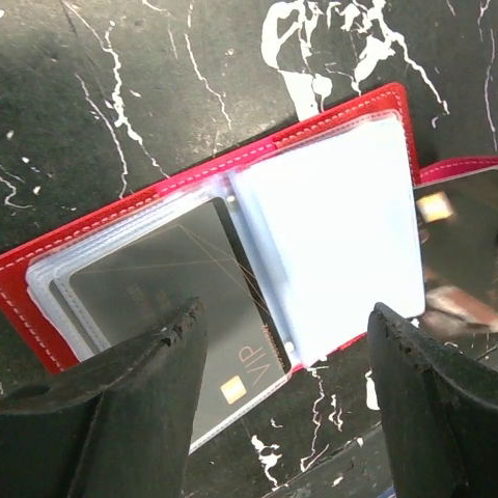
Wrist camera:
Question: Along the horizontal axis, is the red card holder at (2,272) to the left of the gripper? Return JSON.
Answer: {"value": true}

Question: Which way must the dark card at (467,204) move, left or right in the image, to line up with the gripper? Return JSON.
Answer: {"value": "left"}

